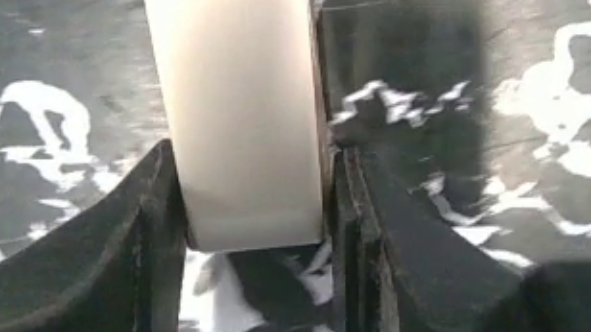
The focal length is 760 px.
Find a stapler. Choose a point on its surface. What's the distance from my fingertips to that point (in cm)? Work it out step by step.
Where the fingertips would meet: at (267, 159), depth ~ 14.9 cm
Stapler: at (240, 48), depth ~ 10.7 cm
Forward = object depth - fingertip depth = 10.7 - 14.9 = -4.2 cm
Right of the fingertips ~ -0.2 cm
Down from the fingertips ~ -2.0 cm
Distance = sqrt(forward**2 + right**2 + down**2) = sqrt((-4.2)**2 + (-0.2)**2 + (-2.0)**2) = 4.7 cm
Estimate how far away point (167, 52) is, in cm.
10.7
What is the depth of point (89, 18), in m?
0.164
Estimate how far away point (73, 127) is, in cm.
16.5
